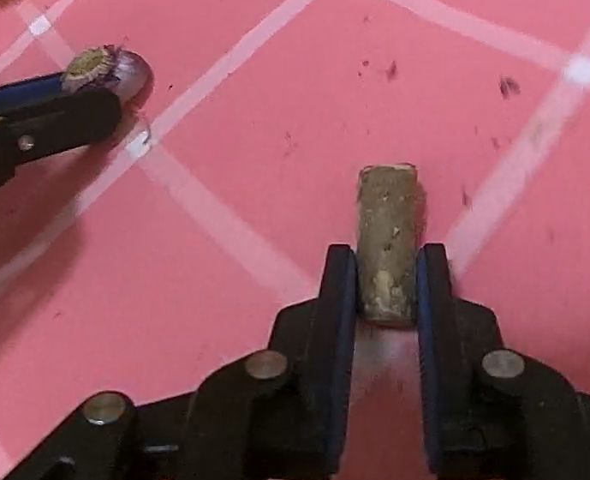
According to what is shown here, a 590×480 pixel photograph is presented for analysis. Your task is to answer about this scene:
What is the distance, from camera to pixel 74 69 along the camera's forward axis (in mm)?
175

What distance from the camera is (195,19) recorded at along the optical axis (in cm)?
19.4

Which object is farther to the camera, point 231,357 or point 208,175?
point 208,175

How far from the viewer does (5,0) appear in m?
0.237

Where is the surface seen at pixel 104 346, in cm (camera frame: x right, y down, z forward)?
(-5.4, 3.2, 14.0)

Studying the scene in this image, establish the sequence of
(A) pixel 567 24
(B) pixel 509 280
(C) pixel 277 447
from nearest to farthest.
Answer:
(C) pixel 277 447
(B) pixel 509 280
(A) pixel 567 24

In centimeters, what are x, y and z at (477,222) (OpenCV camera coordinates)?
(4.6, -0.4, 12.8)

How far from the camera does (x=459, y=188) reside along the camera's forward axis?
5.29 inches

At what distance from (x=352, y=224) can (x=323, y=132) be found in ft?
0.109

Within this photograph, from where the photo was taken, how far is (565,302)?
0.110 metres

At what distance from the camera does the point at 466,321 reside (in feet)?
0.304

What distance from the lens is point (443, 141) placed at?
142 mm

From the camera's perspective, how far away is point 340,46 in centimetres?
16.9

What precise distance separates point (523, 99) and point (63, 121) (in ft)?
0.466

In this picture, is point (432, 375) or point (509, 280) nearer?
point (432, 375)

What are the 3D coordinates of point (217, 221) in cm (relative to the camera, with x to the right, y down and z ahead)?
(-2.2, -0.5, 15.1)

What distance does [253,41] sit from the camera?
0.594 feet

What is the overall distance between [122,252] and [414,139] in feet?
0.305

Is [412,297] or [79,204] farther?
[79,204]

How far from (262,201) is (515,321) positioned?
0.076m

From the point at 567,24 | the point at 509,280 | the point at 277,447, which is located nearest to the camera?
the point at 277,447

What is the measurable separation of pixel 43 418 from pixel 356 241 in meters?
0.104

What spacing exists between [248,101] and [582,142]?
0.105 m
